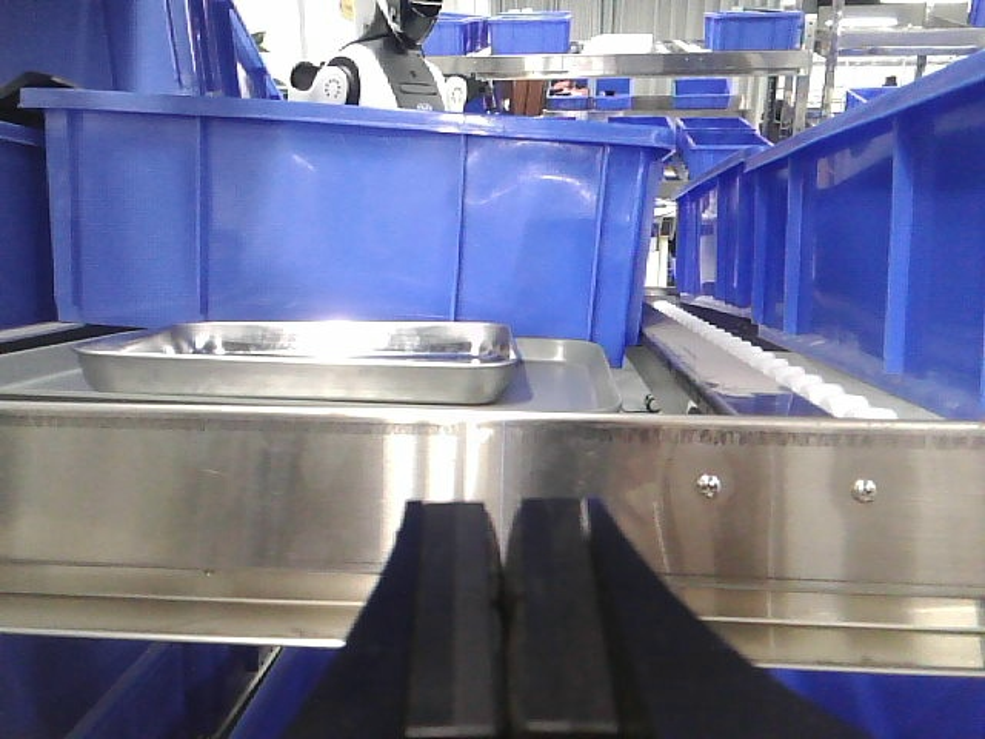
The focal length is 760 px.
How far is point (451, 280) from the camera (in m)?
0.561
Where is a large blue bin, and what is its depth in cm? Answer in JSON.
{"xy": [339, 214], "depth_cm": 55.4}
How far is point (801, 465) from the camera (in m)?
0.282
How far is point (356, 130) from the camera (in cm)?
54.4
